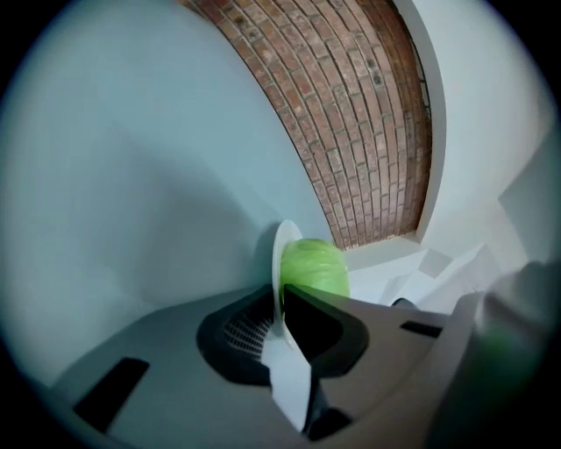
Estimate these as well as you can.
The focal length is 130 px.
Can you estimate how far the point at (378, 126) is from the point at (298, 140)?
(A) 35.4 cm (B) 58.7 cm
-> A
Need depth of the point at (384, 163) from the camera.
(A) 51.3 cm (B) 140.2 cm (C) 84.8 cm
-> A
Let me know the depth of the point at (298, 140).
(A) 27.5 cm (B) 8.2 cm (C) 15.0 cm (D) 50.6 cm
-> D
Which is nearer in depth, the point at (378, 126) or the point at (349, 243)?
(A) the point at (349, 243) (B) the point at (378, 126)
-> B
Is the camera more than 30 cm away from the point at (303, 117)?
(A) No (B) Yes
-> B
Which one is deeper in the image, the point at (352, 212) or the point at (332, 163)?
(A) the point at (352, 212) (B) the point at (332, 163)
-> A
